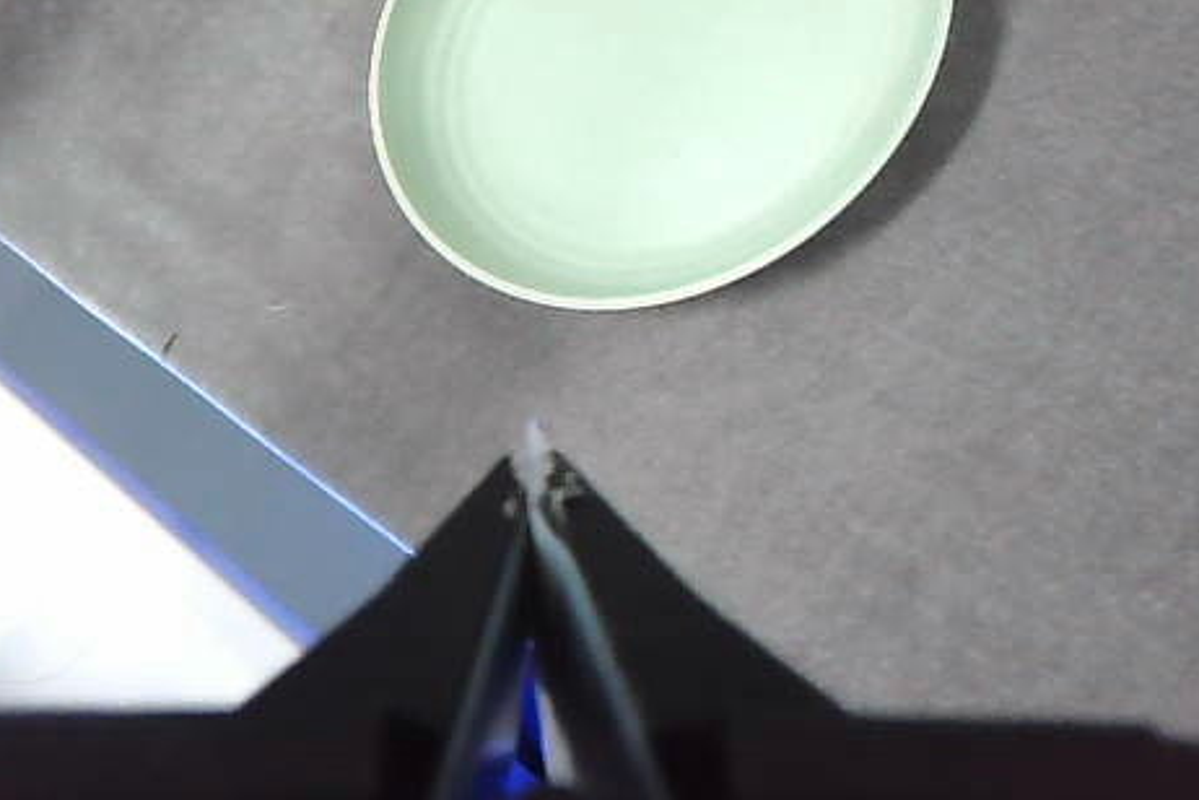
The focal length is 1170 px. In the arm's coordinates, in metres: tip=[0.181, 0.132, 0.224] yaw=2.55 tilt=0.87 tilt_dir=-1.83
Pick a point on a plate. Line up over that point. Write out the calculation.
Plate: at (670, 29)
Going straight down, the gripper lands at: (812, 677)
Offset right in the image ≈ -0.026 m
Offset up in the image ≈ 0.208 m
Image right, in the arm's axes = (cos(yaw), sin(yaw)) = (cos(2.55), sin(2.55)) = (-0.830, 0.558)
Image up, in the arm's axes = (-sin(yaw), cos(yaw)) = (-0.558, -0.830)
Move = offset right × image right + offset up × image up = -0.026 × (-0.830, 0.558) + 0.208 × (-0.558, -0.830) = (-0.094, -0.187) m
Goal = tip + move = (0.181, 0.132) + (-0.094, -0.187) = (0.087, -0.055) m
Distance to move = √((-0.094)² + (-0.187)²) = 0.209 m
Lined up to begin with (within 0.02 m)? 0.209 ≥ 0.02, so no
